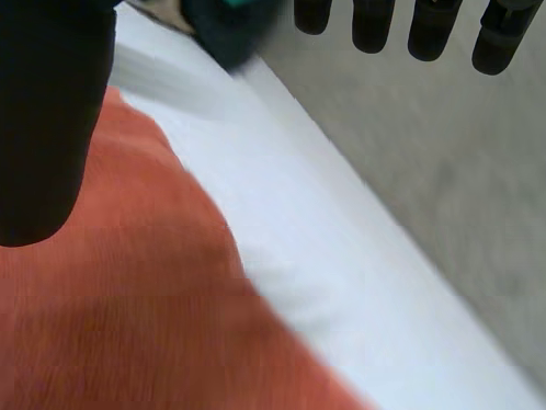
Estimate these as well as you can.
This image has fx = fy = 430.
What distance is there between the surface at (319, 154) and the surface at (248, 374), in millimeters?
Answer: 462 millimeters
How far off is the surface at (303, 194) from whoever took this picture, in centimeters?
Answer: 48.8 centimeters
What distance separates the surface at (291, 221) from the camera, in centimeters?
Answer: 41.6 centimeters
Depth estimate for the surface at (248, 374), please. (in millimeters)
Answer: 241 millimeters
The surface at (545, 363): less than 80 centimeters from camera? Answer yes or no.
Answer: yes
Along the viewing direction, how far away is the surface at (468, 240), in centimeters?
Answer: 61.8 centimeters
